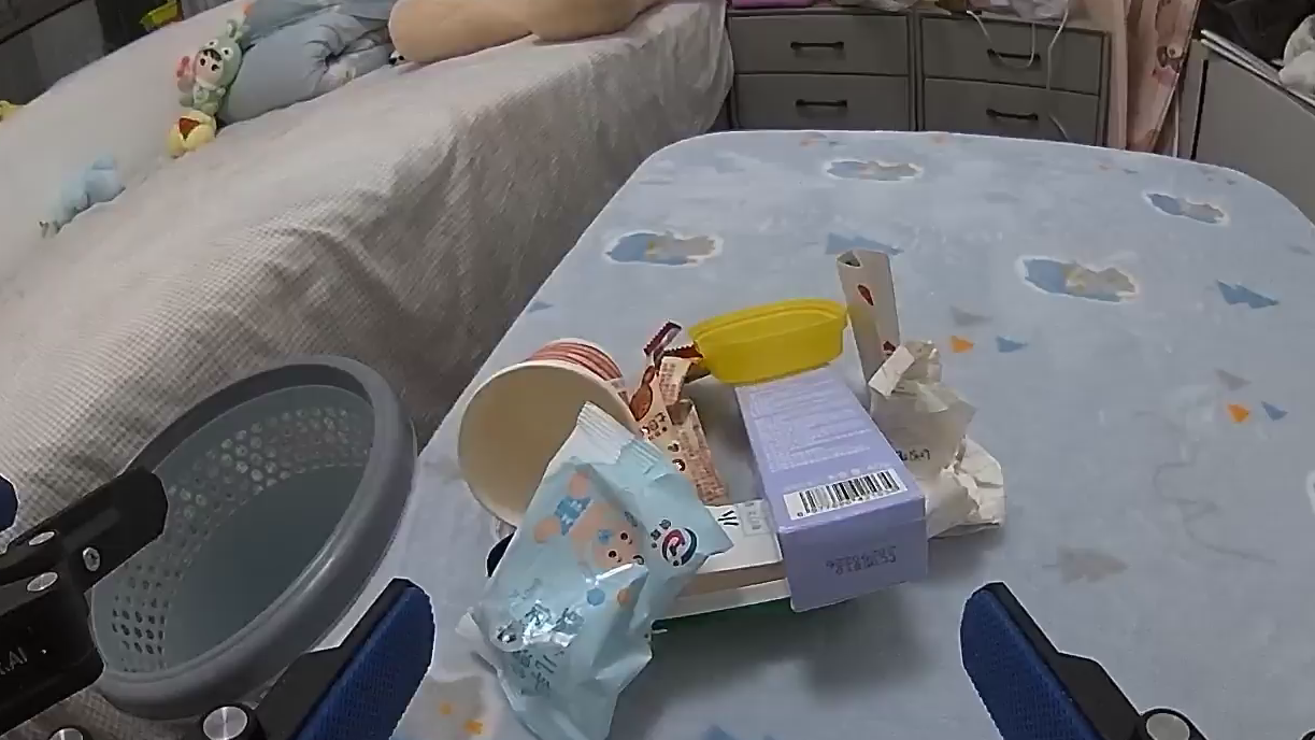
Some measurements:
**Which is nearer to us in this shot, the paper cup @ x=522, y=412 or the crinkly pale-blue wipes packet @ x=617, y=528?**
crinkly pale-blue wipes packet

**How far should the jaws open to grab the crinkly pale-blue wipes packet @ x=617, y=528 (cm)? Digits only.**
5.3

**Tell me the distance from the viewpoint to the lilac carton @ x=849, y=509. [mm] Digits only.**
182

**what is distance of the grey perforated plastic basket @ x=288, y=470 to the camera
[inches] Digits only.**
17.2

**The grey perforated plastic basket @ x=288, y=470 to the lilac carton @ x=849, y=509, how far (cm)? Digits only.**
44.0

